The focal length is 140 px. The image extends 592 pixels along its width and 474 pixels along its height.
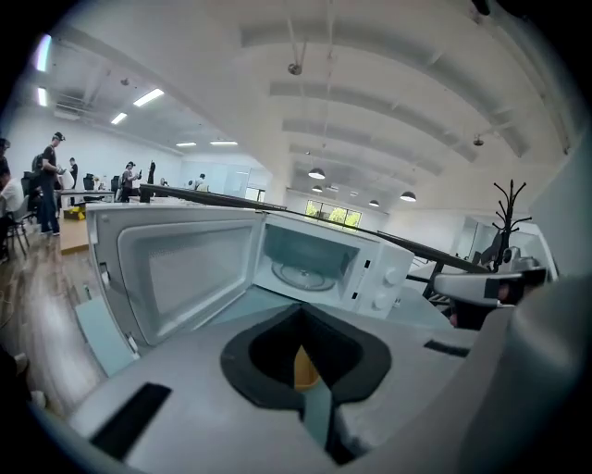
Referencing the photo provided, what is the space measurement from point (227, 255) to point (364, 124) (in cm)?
440.6

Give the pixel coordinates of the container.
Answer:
[305, 369]

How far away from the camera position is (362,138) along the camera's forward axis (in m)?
3.469

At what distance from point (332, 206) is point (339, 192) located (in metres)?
0.761

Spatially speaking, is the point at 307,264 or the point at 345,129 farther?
the point at 345,129

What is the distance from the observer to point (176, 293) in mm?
183

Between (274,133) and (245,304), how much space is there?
14.696 ft

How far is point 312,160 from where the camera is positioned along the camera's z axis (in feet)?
17.124

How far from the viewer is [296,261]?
2.073 ft

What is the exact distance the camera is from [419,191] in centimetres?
429.2

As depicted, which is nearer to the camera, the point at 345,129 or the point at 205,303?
the point at 205,303

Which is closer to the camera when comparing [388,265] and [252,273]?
[388,265]

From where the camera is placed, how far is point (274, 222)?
0.393 meters

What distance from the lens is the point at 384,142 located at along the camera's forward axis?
3.269 metres

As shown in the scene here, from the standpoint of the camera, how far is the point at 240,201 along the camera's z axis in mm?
884

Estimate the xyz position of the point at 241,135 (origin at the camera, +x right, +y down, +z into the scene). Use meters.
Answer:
(-1.176, -2.095, 2.414)

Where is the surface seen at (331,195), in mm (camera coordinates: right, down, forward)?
(1541, -1881, 6246)

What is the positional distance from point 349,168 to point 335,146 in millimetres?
1366
